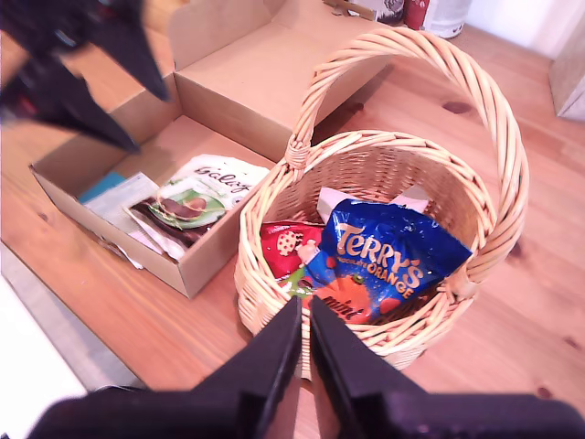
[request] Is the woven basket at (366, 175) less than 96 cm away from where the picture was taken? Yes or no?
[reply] Yes
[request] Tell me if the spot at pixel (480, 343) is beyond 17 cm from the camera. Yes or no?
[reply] Yes
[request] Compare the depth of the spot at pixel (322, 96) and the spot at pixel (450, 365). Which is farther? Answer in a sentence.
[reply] The spot at pixel (450, 365), it's more distant.
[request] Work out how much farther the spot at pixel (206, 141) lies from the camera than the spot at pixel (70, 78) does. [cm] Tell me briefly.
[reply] 26.0 cm farther.
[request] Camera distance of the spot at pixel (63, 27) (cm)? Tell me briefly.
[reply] Depth: 26.7 cm.
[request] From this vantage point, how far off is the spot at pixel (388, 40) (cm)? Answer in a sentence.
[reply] The depth is 23.0 cm.
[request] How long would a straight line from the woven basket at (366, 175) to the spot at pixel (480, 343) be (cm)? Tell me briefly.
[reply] Approximately 19.2 cm.
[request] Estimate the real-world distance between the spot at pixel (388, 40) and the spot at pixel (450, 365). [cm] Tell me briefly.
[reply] Roughly 28.4 cm.
